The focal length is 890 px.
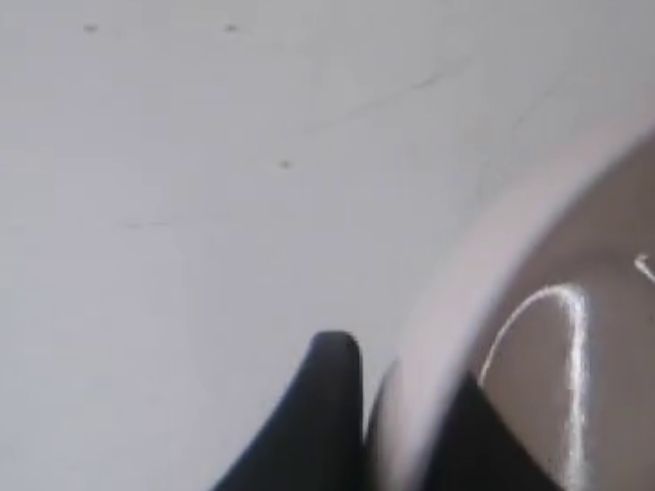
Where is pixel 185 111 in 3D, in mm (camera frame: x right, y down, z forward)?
(-30, -29, 191)

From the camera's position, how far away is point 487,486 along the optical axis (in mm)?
82

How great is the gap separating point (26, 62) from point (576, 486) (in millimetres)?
140

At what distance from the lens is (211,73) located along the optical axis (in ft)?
0.625

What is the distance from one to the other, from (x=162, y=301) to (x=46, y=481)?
0.044 metres

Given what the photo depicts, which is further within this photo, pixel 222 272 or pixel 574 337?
pixel 222 272

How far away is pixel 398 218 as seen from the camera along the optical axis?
0.192 m

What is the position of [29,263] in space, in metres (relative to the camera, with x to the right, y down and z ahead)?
(-0.063, 0.003, 0.194)

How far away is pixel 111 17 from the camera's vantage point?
0.624ft

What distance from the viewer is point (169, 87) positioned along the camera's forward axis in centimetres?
19.1

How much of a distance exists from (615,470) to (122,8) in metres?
0.136

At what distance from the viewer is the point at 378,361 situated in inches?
4.23

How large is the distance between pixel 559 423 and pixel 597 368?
1.3 cm

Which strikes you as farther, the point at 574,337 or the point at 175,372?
the point at 175,372

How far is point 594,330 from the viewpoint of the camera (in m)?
0.172

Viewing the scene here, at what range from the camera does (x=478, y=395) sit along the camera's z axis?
0.320 ft

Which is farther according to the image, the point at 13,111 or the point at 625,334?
the point at 13,111

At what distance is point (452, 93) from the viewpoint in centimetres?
18.9

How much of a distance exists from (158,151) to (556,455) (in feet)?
0.332

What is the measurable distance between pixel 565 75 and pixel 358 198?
2.05 inches

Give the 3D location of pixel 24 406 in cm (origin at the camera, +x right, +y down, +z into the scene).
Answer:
(-6.3, 3.3, 19.6)
